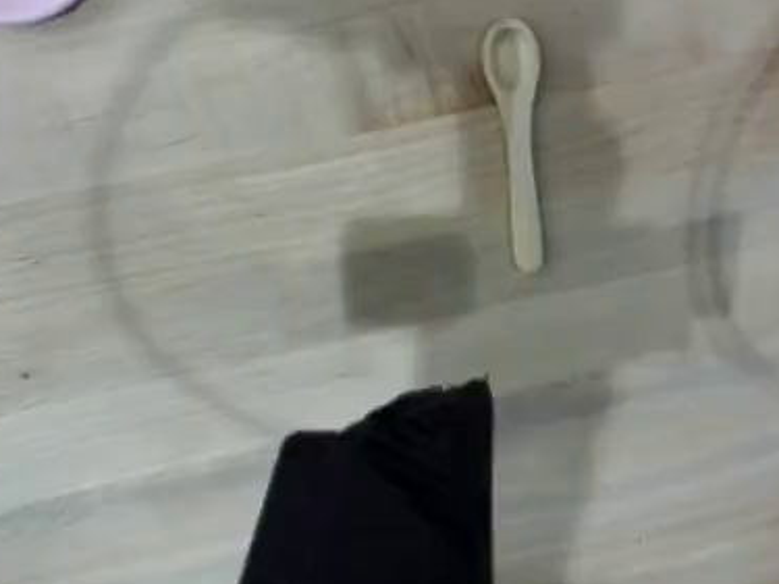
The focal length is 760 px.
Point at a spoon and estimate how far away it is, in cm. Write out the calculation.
Pixel: (516, 140)
Edge pixels: (510, 19), (513, 262)
Size in the image = √((513 − 510)² + (262 − 19)²) = 243 px
Actual size ≈ 10.7 cm
Depth = focal length × actual size ÷ size in the image = 760 × 10.7 ÷ 243 = 33.5 cm
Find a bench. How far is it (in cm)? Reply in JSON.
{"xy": [88, 464], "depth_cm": 36.6}
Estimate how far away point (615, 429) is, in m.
0.40
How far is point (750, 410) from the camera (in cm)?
40.2
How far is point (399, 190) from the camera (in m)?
0.35
